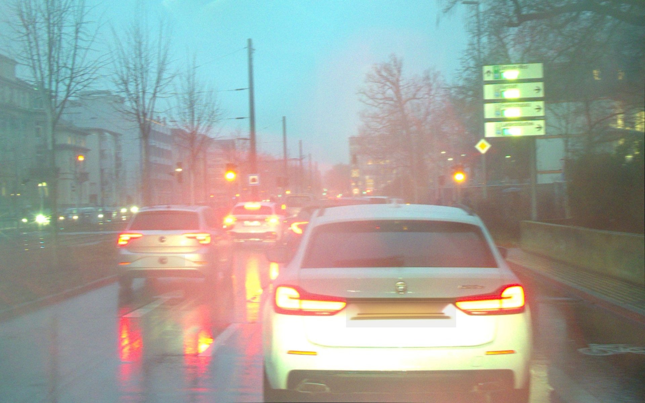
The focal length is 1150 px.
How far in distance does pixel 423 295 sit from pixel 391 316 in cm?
24

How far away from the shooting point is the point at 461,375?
7.06m

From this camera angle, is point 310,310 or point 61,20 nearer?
point 310,310

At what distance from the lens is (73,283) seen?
19.4 metres

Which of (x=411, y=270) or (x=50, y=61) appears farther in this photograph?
(x=50, y=61)

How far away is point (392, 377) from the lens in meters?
7.07

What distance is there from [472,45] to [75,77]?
49.0 ft

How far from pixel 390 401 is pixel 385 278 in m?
0.75

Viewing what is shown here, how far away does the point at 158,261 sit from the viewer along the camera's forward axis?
19216 millimetres

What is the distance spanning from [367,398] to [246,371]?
77 cm

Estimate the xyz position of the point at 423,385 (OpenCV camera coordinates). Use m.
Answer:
(0.63, 1.15, 7.06)

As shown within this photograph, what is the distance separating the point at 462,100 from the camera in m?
34.7

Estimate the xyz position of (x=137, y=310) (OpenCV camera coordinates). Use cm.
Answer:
(-306, 188, 1923)

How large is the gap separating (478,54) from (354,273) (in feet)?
117

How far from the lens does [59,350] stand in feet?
37.5

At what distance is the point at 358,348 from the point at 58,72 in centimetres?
1732

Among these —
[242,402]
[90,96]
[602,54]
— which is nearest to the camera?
[242,402]

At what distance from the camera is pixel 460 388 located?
7.09m

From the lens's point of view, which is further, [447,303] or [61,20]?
[61,20]

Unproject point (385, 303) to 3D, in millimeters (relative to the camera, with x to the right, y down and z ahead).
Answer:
(406, 651, 7128)

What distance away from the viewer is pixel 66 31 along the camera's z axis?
77.1 feet

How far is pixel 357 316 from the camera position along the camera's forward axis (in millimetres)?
7155

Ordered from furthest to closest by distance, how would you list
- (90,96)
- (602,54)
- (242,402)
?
(602,54) > (90,96) > (242,402)
